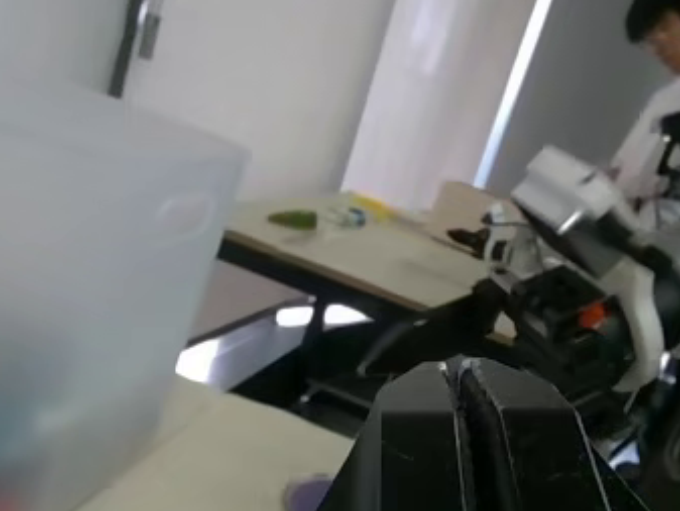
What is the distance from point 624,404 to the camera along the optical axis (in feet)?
1.207

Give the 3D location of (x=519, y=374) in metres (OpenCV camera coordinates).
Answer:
(0.019, 0.013, 0.084)

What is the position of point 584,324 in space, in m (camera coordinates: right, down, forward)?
(0.108, 0.030, 0.345)

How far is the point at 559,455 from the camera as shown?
6.8 cm

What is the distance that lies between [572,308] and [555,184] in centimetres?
5.7

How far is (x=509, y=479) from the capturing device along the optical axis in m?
0.065

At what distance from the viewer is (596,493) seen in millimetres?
64

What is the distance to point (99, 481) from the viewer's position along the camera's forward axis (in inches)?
19.71

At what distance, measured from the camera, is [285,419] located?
697 mm

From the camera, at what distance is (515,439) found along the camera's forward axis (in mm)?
69

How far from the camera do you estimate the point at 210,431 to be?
2.091 ft

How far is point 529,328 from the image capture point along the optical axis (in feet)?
1.142

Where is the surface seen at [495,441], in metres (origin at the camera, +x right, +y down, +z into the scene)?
(0.014, 0.017, 0.070)
